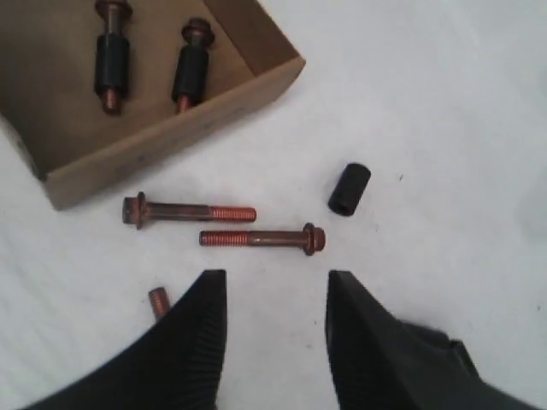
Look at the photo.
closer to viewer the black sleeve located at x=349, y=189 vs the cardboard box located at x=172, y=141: cardboard box
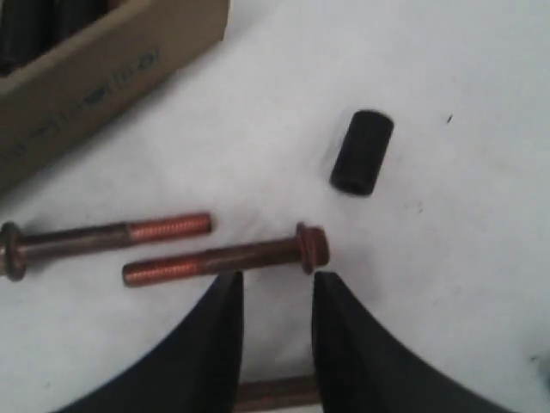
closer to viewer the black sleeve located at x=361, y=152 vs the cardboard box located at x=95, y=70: cardboard box
